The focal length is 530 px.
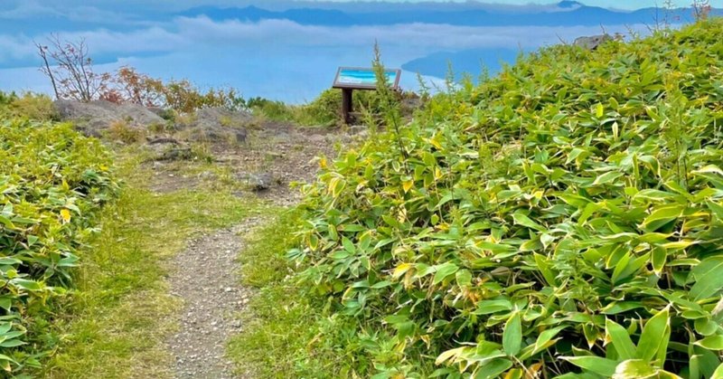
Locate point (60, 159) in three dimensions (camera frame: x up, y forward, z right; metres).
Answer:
(0.23, 4.02, -2.30)

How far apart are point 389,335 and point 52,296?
1618 millimetres

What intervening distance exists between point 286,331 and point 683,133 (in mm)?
1828

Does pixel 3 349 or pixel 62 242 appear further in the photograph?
pixel 62 242

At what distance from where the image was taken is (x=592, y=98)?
9.80 feet

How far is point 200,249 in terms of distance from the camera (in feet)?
11.2

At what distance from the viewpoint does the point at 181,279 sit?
3.00 meters

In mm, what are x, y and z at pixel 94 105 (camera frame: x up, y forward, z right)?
(1334, 8367, -4239)

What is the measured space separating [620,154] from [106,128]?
21.9 ft

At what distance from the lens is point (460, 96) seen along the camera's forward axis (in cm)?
388

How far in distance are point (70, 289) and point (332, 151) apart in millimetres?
3780

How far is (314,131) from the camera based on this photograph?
7.79 m

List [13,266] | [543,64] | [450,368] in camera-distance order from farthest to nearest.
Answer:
[543,64] → [13,266] → [450,368]

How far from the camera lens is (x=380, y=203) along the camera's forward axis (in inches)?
98.8

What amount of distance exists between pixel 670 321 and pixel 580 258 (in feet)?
0.87

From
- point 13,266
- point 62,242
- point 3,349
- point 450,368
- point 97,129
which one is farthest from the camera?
point 97,129

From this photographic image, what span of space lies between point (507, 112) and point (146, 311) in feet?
7.20

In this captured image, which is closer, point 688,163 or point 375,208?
point 688,163

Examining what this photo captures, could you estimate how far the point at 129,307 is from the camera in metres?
2.62

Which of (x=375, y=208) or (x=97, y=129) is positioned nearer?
(x=375, y=208)

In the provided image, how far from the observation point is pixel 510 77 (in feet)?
12.5

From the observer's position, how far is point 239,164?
216 inches

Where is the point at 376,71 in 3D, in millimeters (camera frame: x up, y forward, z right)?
(541, 2430, 69)
